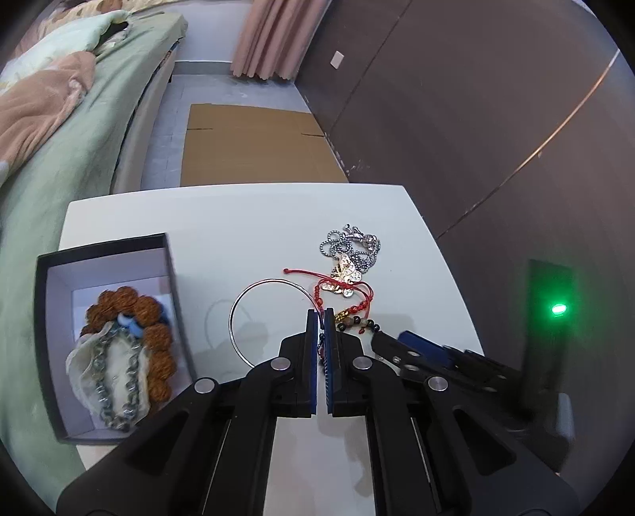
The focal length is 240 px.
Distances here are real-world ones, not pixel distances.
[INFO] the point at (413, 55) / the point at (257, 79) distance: 1.111 m
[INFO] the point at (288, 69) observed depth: 1.238 m
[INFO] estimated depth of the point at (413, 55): 0.611 m
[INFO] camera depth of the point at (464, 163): 0.573 m
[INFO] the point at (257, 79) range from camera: 1.296 m
